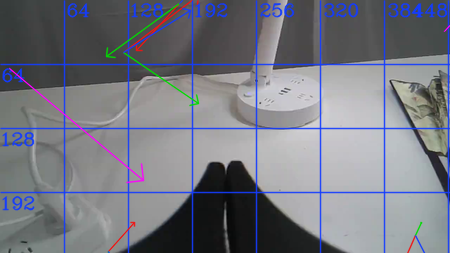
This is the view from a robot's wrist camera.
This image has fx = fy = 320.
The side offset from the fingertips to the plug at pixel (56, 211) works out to 0.161 metres left.
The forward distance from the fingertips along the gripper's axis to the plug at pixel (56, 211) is 0.156 metres.
